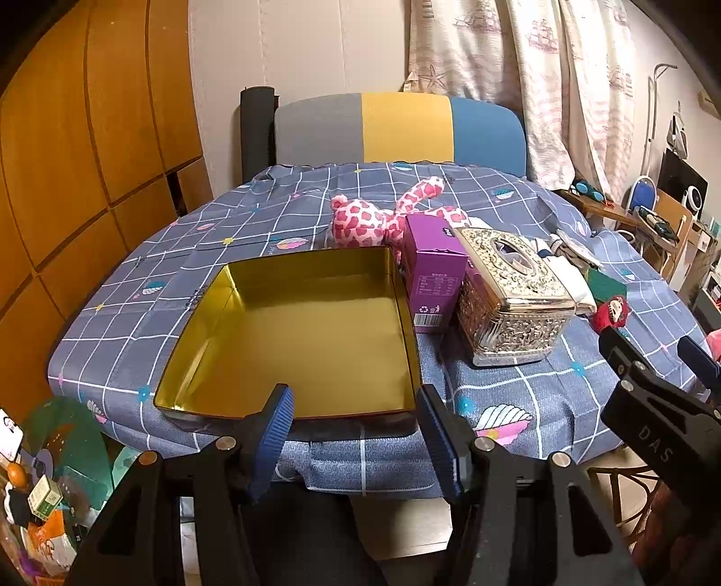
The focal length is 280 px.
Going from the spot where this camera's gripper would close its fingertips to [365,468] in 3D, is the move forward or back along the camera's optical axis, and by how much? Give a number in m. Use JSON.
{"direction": "forward", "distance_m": 0.119}

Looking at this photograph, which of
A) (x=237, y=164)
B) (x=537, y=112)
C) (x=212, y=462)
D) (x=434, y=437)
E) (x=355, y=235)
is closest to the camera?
(x=212, y=462)

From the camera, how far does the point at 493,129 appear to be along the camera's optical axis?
88.8 cm

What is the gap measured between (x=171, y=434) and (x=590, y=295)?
65.9 cm

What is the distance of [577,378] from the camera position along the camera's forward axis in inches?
10.44

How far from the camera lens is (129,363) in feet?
1.074

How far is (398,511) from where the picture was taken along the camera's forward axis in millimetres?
612

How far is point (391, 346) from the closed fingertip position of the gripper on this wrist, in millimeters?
210

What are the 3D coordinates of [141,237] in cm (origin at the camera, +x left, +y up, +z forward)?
(83.4, 30.4, 82.4)

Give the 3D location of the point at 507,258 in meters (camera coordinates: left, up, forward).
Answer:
(-0.176, 0.065, 0.280)

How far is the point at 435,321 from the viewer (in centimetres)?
33.3

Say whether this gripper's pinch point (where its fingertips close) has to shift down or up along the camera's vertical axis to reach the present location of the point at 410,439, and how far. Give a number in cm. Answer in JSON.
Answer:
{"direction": "down", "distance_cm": 8.8}

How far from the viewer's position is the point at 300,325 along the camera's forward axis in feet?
1.222

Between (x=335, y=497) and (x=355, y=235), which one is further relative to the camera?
(x=355, y=235)

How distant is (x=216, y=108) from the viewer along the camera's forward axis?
1.021 m

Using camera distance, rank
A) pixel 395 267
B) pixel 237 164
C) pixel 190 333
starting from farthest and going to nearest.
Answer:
pixel 237 164, pixel 395 267, pixel 190 333

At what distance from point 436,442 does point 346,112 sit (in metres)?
1.209

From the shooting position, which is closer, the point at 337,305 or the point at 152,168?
the point at 337,305

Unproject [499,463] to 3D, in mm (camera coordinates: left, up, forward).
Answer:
(-43, -43, 65)

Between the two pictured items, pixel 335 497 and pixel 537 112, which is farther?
pixel 537 112

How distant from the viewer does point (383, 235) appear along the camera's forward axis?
0.426m

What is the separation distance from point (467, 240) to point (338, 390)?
235mm

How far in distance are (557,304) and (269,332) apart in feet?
1.163

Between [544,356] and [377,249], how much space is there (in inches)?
11.18

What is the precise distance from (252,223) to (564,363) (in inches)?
28.66

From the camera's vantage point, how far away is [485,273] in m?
0.265

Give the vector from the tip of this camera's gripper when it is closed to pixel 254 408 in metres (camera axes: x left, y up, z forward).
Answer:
(0.109, -0.068, 0.149)
